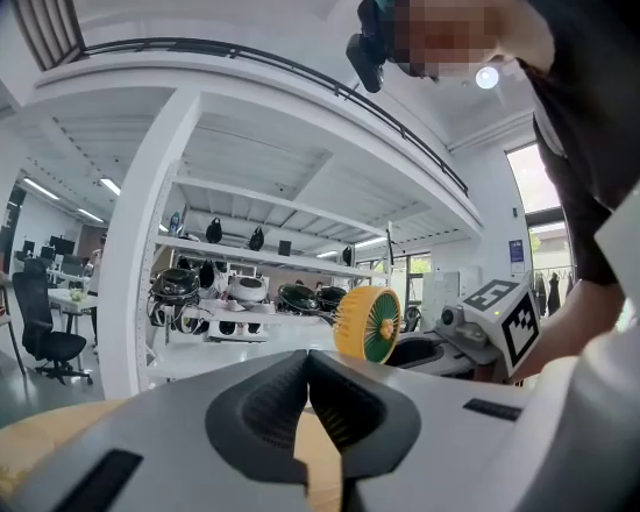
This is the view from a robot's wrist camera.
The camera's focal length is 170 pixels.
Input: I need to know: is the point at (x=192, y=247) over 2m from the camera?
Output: No
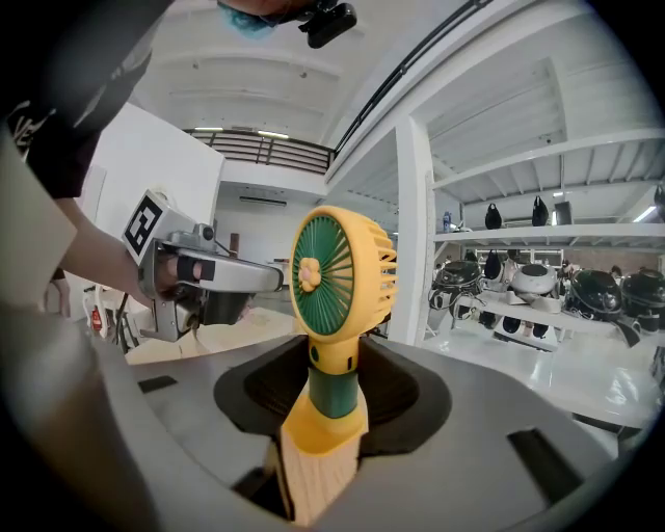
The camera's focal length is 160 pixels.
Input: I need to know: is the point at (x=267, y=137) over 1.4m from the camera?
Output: Yes
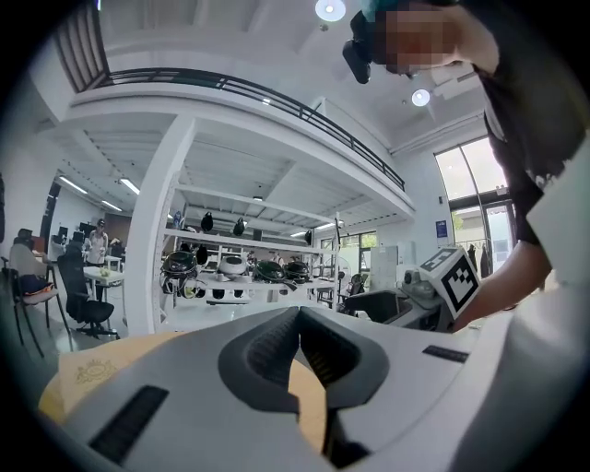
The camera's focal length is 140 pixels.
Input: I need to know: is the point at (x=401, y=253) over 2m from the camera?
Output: Yes
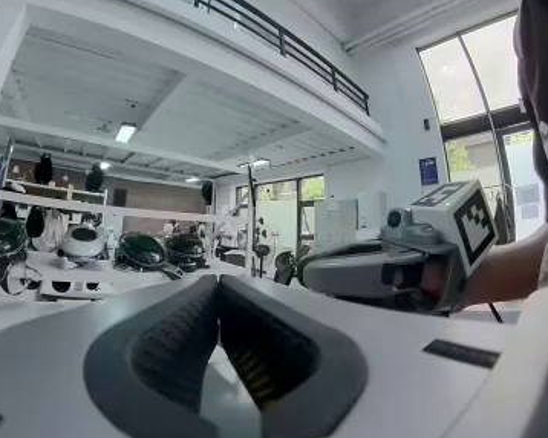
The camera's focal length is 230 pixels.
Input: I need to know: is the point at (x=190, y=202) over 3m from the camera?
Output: Yes
